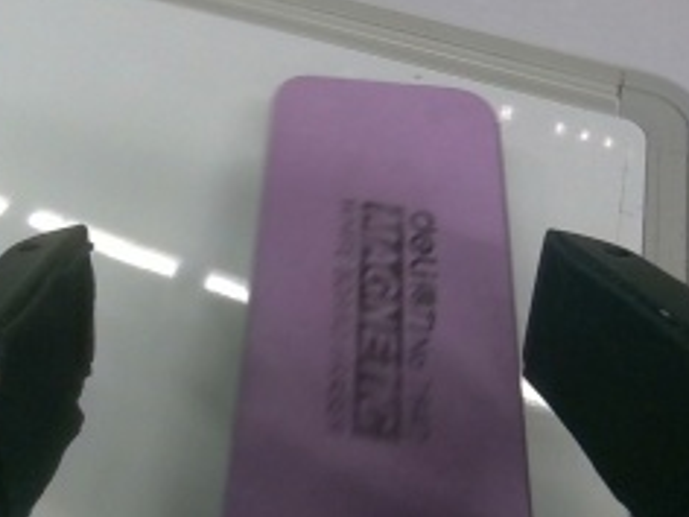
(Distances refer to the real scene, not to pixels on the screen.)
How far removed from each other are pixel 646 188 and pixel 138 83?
0.138 metres

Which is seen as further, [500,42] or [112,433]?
[500,42]

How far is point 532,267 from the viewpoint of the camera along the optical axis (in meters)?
0.163

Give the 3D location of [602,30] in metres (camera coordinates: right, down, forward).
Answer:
(0.081, -0.073, 0.214)

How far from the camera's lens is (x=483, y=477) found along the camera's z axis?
110mm

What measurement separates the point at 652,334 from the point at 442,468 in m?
0.044

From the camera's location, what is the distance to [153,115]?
0.543ft

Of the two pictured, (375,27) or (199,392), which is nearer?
(199,392)

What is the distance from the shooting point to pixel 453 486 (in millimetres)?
109

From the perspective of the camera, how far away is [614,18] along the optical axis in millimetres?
217

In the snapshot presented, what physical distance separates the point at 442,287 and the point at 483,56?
0.305 ft

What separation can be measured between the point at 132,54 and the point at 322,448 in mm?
125

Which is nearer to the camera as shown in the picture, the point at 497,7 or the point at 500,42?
the point at 500,42

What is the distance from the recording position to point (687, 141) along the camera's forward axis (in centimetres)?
18.5

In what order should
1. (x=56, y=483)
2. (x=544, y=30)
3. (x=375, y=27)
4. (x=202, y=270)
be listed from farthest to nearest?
1. (x=544, y=30)
2. (x=375, y=27)
3. (x=202, y=270)
4. (x=56, y=483)

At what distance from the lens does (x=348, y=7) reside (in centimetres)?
19.1

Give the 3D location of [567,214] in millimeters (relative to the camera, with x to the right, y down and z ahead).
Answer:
(56, -11, 171)

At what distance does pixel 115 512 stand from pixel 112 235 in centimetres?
6.3

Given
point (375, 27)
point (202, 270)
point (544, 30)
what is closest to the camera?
point (202, 270)

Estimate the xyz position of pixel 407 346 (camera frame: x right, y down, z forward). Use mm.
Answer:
(11, 16, 118)

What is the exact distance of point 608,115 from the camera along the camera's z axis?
0.186 metres

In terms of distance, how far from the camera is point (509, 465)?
10.9 cm

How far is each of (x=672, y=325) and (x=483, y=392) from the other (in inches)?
1.42
